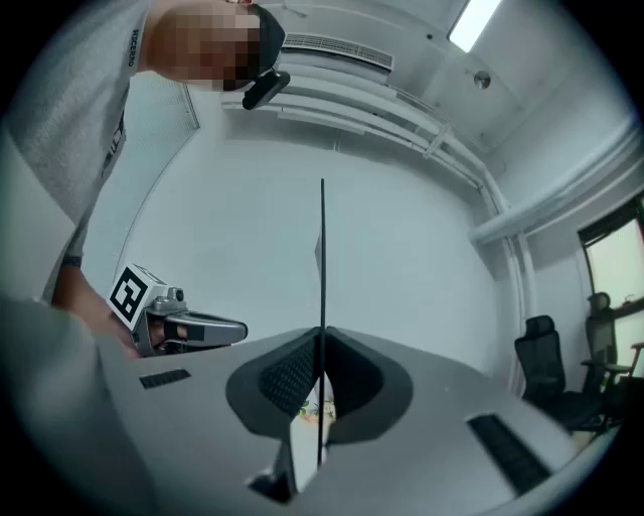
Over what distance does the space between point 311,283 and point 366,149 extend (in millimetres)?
1374

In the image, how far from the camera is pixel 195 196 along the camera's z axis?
843 millimetres

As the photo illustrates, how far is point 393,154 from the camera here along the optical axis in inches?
53.53

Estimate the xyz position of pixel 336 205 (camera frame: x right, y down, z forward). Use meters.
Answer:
(0.098, -0.344, 1.023)

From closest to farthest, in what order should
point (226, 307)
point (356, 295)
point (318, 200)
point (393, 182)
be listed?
point (226, 307), point (356, 295), point (318, 200), point (393, 182)

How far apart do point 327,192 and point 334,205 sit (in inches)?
4.37

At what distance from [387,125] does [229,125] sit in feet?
4.62

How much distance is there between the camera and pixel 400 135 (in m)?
1.04

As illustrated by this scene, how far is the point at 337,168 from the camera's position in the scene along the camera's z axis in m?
1.14

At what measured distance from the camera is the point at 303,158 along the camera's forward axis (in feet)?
3.63

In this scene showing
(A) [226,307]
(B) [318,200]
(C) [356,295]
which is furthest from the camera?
(B) [318,200]

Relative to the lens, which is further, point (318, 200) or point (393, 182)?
point (393, 182)

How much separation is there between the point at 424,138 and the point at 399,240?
102.2 cm

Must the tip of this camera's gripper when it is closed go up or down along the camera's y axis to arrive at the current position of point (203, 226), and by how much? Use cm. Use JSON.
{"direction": "up", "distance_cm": 23.0}

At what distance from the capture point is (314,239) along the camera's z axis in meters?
0.91

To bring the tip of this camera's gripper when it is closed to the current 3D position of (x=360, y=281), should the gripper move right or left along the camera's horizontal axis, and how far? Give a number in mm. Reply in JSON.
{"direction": "right", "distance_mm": 238}

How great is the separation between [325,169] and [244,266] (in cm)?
92.4

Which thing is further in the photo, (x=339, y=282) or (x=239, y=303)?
(x=339, y=282)

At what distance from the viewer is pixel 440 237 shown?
1.15 metres

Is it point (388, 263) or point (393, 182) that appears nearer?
point (388, 263)

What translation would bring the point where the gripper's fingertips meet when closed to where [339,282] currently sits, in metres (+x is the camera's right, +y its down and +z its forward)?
(0.106, 0.109, 0.759)

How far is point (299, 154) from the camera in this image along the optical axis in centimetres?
111.3

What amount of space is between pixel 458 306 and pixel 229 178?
2068 mm

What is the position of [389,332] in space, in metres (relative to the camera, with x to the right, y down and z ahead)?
(0.418, 0.481, 0.839)

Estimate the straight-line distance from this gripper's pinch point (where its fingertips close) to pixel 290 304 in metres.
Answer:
0.72

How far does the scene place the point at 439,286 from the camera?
100.4cm

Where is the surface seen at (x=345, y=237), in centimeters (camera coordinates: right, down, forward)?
(14.8, -11.1, 96.2)
